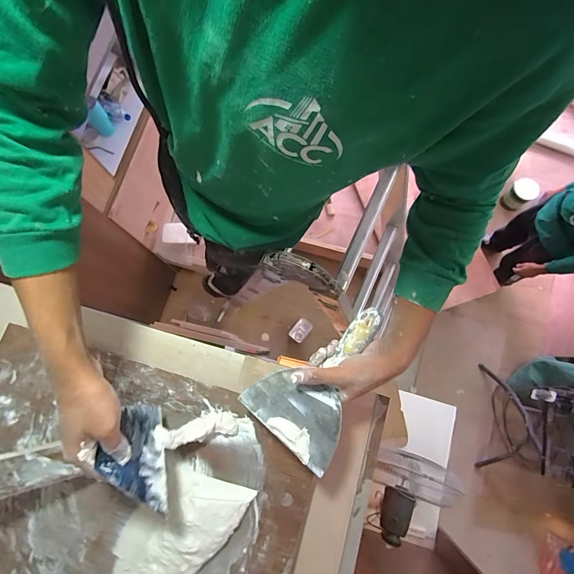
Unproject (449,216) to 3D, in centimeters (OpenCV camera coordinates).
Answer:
(19.4, -8.4, 42.1)

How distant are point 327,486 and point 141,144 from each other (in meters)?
1.84

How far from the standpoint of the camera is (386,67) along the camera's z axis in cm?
21.0

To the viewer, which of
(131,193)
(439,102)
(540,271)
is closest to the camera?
(439,102)

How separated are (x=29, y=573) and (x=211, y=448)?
28.7 cm

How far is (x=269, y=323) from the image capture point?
2513 millimetres

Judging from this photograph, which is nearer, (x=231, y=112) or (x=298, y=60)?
(x=298, y=60)

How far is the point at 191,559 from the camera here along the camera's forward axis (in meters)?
0.47

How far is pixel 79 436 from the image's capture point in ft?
1.17

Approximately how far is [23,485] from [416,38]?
24.12 inches

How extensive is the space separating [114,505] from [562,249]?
6.012ft

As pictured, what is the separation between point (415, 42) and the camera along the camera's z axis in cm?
19.4

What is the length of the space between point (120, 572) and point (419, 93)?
2.143ft

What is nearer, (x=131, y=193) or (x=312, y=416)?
(x=312, y=416)

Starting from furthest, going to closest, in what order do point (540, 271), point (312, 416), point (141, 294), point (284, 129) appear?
point (141, 294), point (540, 271), point (312, 416), point (284, 129)

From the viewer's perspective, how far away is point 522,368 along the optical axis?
2.13 metres

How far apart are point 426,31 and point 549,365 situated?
90.77 inches

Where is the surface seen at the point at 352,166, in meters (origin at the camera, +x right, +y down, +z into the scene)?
(0.059, -0.109, 0.318)

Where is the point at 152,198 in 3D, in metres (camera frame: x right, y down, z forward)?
(-0.766, -0.503, 2.017)

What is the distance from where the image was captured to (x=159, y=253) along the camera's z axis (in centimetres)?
221.1

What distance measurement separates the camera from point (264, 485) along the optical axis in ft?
1.69

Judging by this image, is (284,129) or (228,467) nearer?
(284,129)

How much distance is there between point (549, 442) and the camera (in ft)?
5.79
